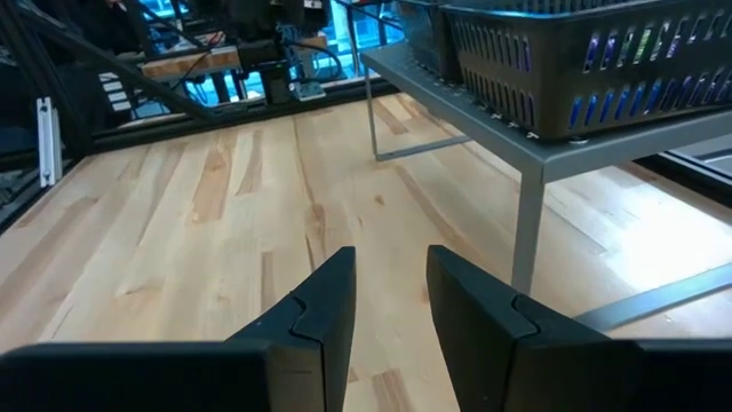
> What advance is still needed to bring the fingertips level with the black basket located at <586, 72>? Round it.
5 centimeters or so.
> Looking at the image, how far left or right of the fingertips is the black basket located at <586, 72>? Round it.
7 centimeters to the right to line up with the black basket located at <586, 72>.
> The black basket located at <586, 72> relative to the end effector axis, up/down, as seen from the wrist camera? Round it.
Jog 5 centimeters up.
